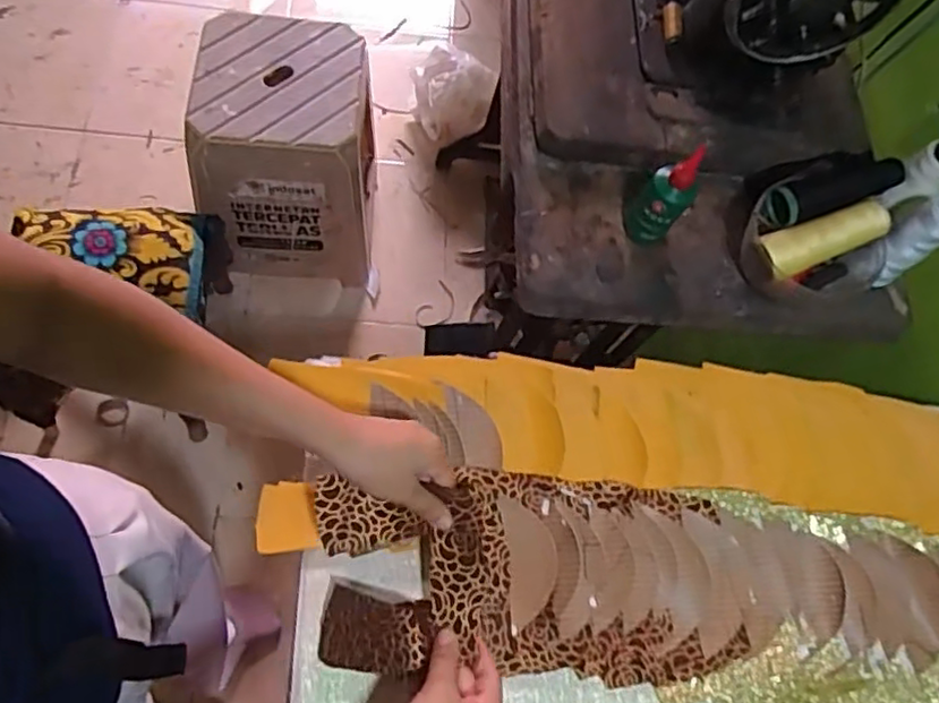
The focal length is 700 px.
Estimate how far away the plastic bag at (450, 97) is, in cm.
151.9
